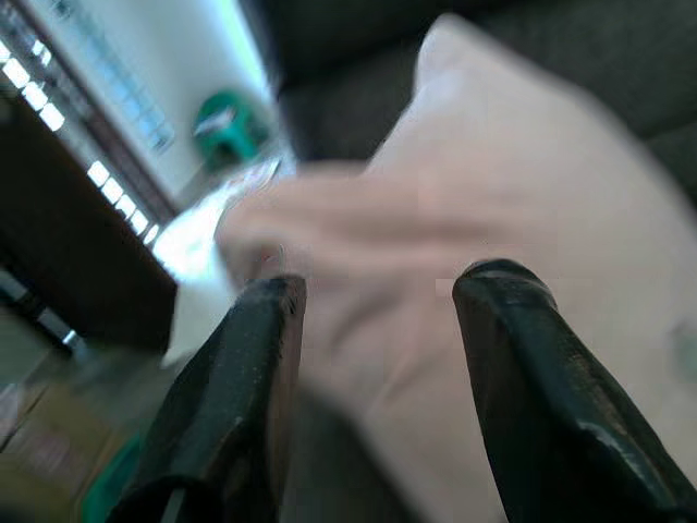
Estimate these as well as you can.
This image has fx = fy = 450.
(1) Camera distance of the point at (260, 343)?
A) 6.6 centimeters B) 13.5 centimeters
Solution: A
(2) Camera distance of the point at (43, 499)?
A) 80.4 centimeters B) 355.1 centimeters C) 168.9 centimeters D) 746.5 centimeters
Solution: A
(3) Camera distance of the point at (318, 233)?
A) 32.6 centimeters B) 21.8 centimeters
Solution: B
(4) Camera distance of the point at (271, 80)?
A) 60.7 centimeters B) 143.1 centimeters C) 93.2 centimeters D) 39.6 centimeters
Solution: A
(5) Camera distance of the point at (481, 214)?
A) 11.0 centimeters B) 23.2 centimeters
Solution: B
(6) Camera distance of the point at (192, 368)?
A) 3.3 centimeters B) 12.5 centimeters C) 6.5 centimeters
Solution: C
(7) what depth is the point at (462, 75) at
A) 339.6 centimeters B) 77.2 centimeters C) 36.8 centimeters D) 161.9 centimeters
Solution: C
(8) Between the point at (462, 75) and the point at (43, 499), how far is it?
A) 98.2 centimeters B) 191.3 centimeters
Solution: A
